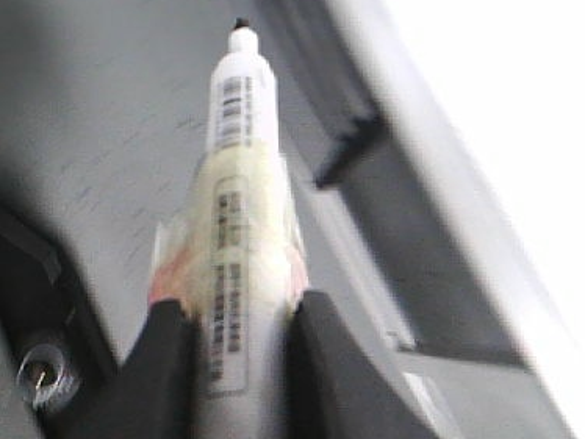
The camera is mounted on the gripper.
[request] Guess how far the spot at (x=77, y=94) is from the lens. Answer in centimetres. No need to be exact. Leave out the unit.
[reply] 112
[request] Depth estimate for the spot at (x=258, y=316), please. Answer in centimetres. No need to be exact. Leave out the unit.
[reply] 11
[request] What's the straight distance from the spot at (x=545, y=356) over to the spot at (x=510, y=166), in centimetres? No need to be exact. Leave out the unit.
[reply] 7
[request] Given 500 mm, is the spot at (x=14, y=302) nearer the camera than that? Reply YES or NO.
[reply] NO
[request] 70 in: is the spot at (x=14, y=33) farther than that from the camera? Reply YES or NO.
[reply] NO
